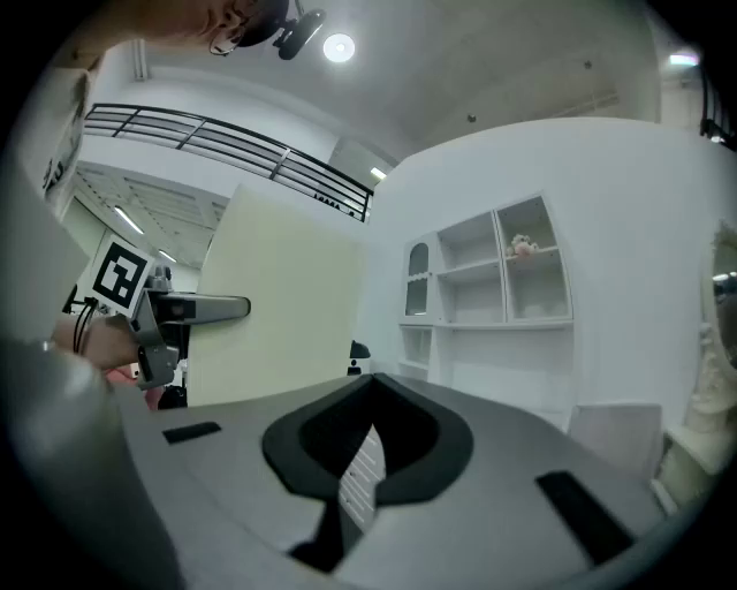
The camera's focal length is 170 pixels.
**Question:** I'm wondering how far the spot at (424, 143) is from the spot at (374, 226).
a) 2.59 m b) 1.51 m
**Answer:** a) 2.59 m

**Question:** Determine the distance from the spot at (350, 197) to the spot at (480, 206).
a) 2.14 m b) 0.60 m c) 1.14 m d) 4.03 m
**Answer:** a) 2.14 m

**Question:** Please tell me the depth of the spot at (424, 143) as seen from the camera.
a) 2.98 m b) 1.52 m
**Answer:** a) 2.98 m

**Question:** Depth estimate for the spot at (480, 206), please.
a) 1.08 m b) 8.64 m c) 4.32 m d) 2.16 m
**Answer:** a) 1.08 m

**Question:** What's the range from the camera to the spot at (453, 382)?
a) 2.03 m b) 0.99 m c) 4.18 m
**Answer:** b) 0.99 m

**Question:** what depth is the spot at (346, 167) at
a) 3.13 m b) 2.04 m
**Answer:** a) 3.13 m

